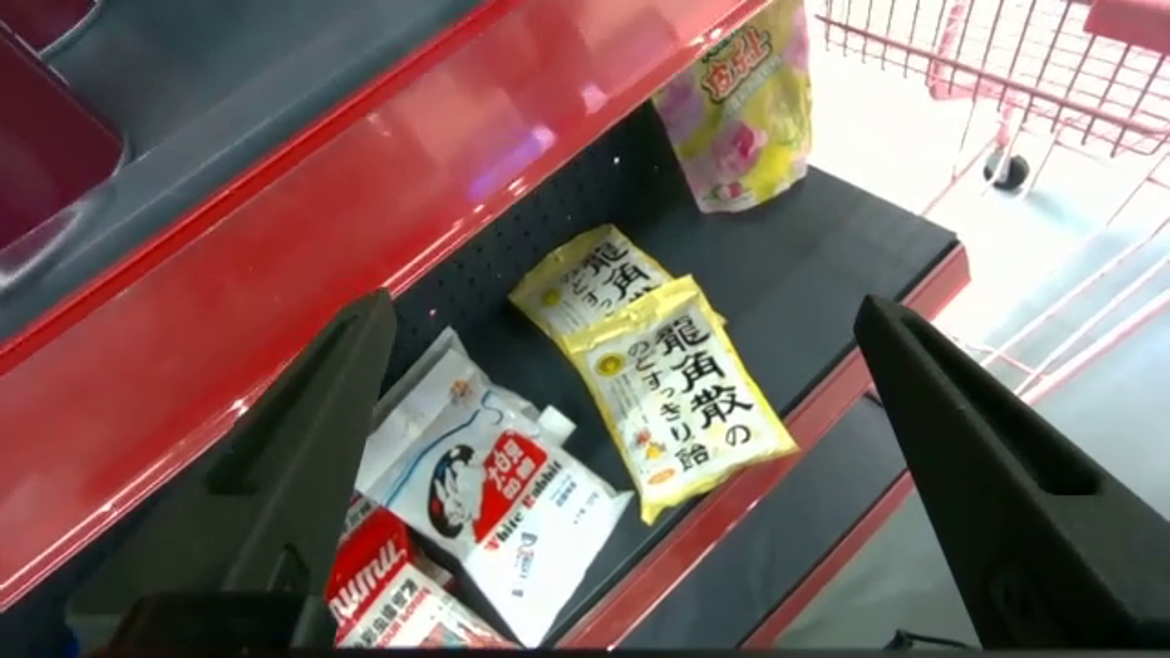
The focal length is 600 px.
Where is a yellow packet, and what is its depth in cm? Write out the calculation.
Pixel: (691, 423)
Edges: (609, 427), (740, 362)
Apparent size = sqrt((740 - 609)**2 + (427 - 362)**2) = 146 px
Actual size ~ 12.3 cm
Depth = focal length * actual size / apparent size = 600 * 12.3 / 146 = 50.5 cm
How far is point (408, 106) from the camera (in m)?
0.136
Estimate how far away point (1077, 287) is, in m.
1.002
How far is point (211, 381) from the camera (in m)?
0.133
